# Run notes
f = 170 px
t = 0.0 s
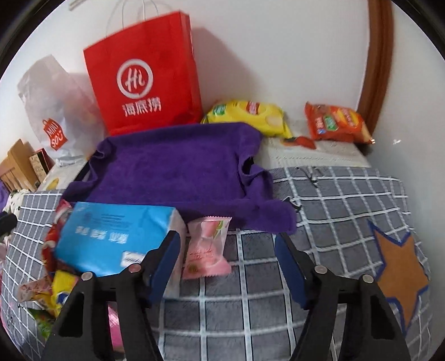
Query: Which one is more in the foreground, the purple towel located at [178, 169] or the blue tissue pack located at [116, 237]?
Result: the blue tissue pack
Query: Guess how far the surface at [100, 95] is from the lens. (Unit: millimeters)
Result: 283 millimetres
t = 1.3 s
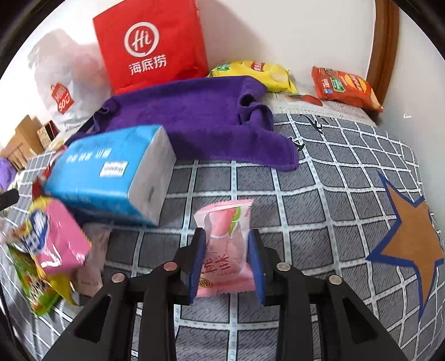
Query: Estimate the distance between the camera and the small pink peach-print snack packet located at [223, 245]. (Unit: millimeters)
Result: 100 millimetres
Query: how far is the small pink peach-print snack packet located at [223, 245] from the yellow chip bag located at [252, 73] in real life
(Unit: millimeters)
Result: 341 millimetres
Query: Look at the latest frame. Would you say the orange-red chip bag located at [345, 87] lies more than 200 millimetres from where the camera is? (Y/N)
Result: Y
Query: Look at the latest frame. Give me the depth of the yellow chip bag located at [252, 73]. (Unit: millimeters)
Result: 309 millimetres
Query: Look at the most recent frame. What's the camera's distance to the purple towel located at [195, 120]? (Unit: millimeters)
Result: 246 millimetres
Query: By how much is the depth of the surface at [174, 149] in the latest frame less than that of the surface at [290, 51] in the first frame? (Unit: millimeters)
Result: 118 millimetres
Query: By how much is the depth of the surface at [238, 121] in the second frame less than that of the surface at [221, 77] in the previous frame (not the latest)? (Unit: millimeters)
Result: 149 millimetres
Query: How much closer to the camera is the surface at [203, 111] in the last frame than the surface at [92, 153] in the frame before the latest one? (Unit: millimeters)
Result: 100 millimetres
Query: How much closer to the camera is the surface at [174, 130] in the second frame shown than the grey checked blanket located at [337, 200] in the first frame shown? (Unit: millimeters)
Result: 41 millimetres
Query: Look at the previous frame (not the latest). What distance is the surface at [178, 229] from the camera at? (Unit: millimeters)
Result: 169 millimetres
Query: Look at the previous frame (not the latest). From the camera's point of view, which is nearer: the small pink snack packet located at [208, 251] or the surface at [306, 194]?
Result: the small pink snack packet located at [208, 251]
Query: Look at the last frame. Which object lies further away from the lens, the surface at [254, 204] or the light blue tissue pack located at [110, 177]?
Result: the surface at [254, 204]
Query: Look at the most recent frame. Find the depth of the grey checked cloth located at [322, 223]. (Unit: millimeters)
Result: 132 millimetres
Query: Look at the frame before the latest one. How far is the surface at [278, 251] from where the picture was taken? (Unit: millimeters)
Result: 101 millimetres
